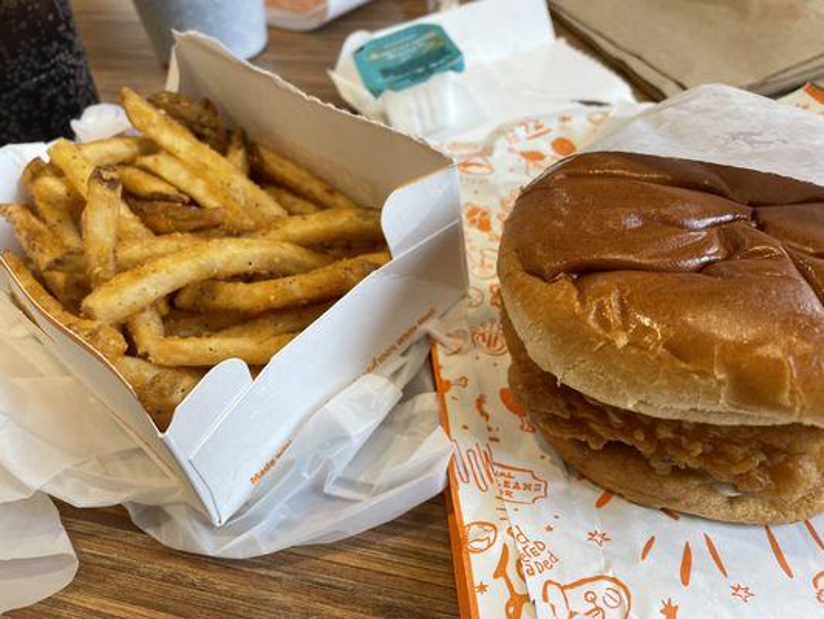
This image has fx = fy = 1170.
The blue sauce packet at x=407, y=58 vs the bottom bun at x=676, y=485: how much deeper into the scene is the first? Give it in millimeters. Reply in plain English.
Answer: The depth gap between the bottom bun at x=676, y=485 and the farther blue sauce packet at x=407, y=58 is 212 mm.
Is pixel x=27, y=336 nearer to the camera than pixel x=104, y=31, or the other way round? Reply in plain English.
Answer: Of pixel x=104, y=31 and pixel x=27, y=336, the lower depth value goes to pixel x=27, y=336.
How much distance separates the camera from the french fry at x=194, y=270? Give it in millimeters. Reply in plain English.
Answer: The range from the camera to the french fry at x=194, y=270 is 391 mm.
What's the camera's distance to pixel x=715, y=492? Give it in millimeters. Reply in plain English.
Answer: The estimated depth of pixel x=715, y=492 from the camera is 354 mm.
Is pixel x=241, y=474 out past 900 mm from the camera? Write 1 for yes and 0 for no.
Answer: 0
